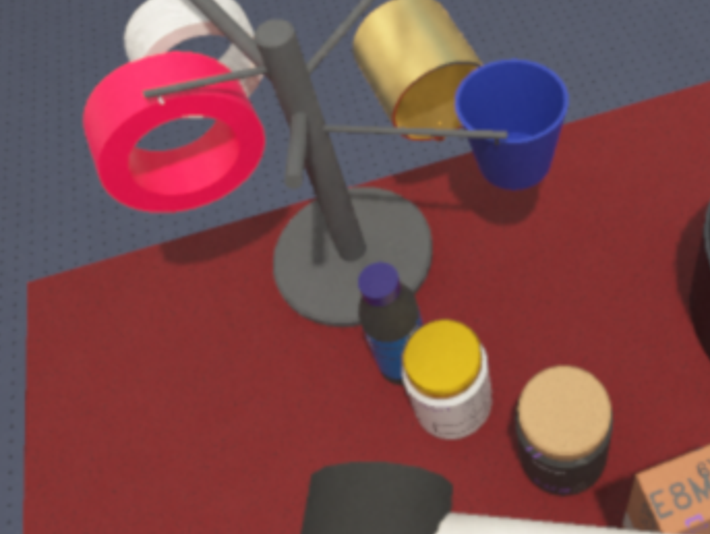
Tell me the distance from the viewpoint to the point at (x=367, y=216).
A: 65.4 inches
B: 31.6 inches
B: 31.6 inches
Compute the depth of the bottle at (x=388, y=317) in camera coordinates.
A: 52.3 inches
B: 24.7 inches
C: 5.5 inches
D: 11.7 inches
B: 24.7 inches
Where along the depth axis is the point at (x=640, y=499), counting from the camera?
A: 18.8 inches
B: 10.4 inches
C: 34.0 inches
A: 18.8 inches
